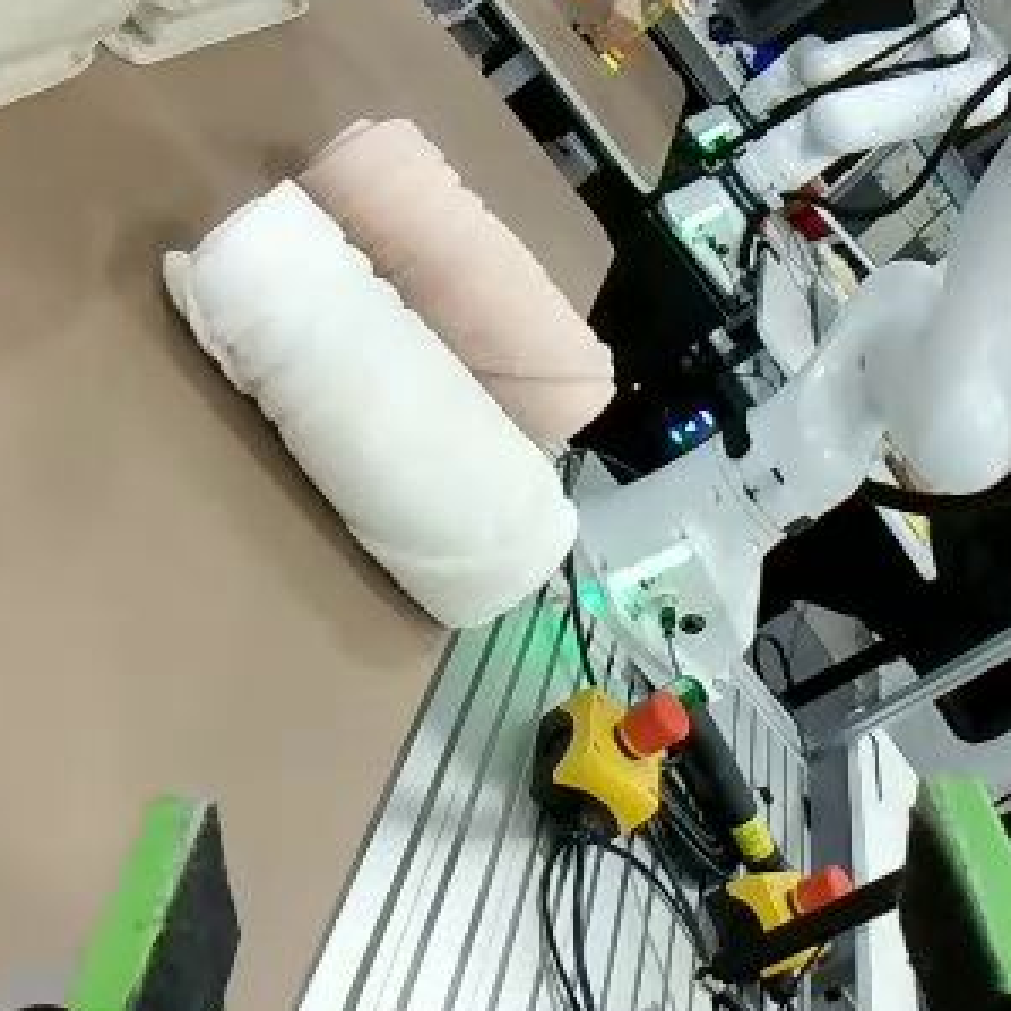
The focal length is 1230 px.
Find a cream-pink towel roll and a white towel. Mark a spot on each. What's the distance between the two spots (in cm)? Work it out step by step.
Cream-pink towel roll: at (429, 235), depth: about 66.1 cm
White towel: at (429, 473), depth: about 50.9 cm
Offset in the image plane: about 13.1 cm
Depth offset = 66.1 - 50.9 = 15.2 cm
Straight-line distance = sqrt(offset in the image plane^2 + depth offset^2) = sqrt(13.1^2 + 15.2^2) = 20.1 cm
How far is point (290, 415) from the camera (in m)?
0.506
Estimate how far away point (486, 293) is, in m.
0.669
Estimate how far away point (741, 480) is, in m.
1.030
